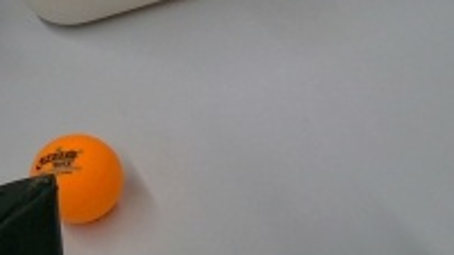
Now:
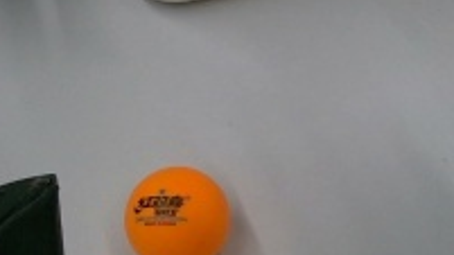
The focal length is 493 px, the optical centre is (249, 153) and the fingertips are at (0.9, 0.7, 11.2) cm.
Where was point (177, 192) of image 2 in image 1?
[71, 148]
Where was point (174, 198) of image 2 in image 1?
[68, 152]
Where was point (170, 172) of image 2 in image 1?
[67, 137]
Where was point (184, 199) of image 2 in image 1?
[77, 153]
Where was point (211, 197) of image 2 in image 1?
[103, 153]
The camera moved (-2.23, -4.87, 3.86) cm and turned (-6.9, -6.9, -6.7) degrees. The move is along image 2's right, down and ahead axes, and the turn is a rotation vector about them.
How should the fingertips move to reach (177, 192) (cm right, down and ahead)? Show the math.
Same point in image 1: (71, 148)
Lens distortion: small
Corrected for the turn = (71, 148) rotated by (6.9, 6.9, 6.7) degrees = (139, 73)
Disparity in y = 73 - 192 = -119 px
Pixels from centre = 73 - 153 = -80 px
Depth = (focal length * move down - pixels from centre * move ahead) / disparity = (493 * (-4.87) - (-80) * 3.86) / (-119) = (-2400.91 - (-308.8)) / (-119) = -2092.11 / (-119) = 17.6 cm
Right of the camera = (x - centre x) * depth / focal length = (177 - 249) * 17.6 / 493 = -2.6 cm
Down from the camera = (y - centre y) * depth / focal length = (192 - 153) * 17.6 / 493 = 1.4 cm
From the fingertips = (right, down, depth) - fingertips = (-2.6, 1.4, 17.6) - (0.9, 0.7, 11.2) = (-3.5, 0.7, 6.4) cm
Between the fingers? no
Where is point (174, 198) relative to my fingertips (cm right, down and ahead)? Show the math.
Same point in image 1: (68, 152)
Lens distortion: small
Corrected for the turn = (68, 152) rotated by (6.9, 6.9, 6.7) degrees = (136, 76)
Disparity in y = 76 - 198 = -122 px
Pixels from centre = 76 - 153 = -77 px
Depth = (focal length * move down - pixels from centre * move ahead) / disparity = (493 * (-4.87) - (-77) * 3.86) / (-122) = (-2400.91 - (-297.22)) / (-122) = -2103.69 / (-122) = 17.2 cm
Right of the camera = (x - centre x) * depth / focal length = (174 - 249) * 17.2 / 493 = -2.6 cm
Down from the camera = (y - centre y) * depth / focal length = (198 - 153) * 17.2 / 493 = 1.6 cm
From the fingertips = (right, down, depth) - fingertips = (-2.6, 1.6, 17.2) - (0.9, 0.7, 11.2) = (-3.5, 0.9, 6.0) cm
Between the fingers? no
